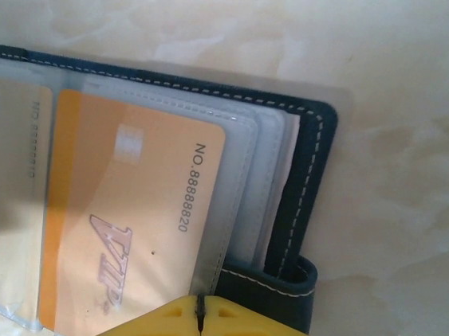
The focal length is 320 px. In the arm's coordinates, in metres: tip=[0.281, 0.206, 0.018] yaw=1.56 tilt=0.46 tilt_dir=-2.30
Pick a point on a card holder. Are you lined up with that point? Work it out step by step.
Card holder: at (277, 290)
Spot straight below the gripper: (212, 298)
Gap right in the picture ≈ 0.022 m
Gap up in the picture ≈ 0.012 m
Picture right, in the arm's axes = (cos(yaw), sin(yaw)) = (cos(1.56), sin(1.56)) = (0.011, 1.000)
Picture up, in the arm's axes = (-sin(yaw), cos(yaw)) = (-1.000, 0.011)
Move = gap right · picture right + gap up · picture up = 0.022 · (0.011, 1.000) + 0.012 · (-1.000, 0.011) = (-0.012, 0.022) m
New position = tip + move = (0.281, 0.206) + (-0.012, 0.022) = (0.269, 0.228) m
Length of the move = √((-0.012)² + 0.022²) = 0.025 m
Lined up (within 0.02 m)? 0.025 ≥ 0.02, so no
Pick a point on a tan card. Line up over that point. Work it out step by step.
Tan card: at (135, 167)
Spot straight below the gripper: (212, 298)
Gap right in the picture ≈ -0.018 m
Gap up in the picture ≈ 0.043 m
Picture right, in the arm's axes = (cos(yaw), sin(yaw)) = (cos(1.56), sin(1.56)) = (0.011, 1.000)
Picture up, in the arm's axes = (-sin(yaw), cos(yaw)) = (-1.000, 0.011)
Move = gap right · picture right + gap up · picture up = -0.018 · (0.011, 1.000) + 0.043 · (-1.000, 0.011) = (-0.043, -0.018) m
New position = tip + move = (0.281, 0.206) + (-0.043, -0.018) = (0.238, 0.188) m
Length of the move = √((-0.043)² + (-0.018)²) = 0.047 m
Lined up already (within 0.02 m)? 0.047 ≥ 0.02, so no
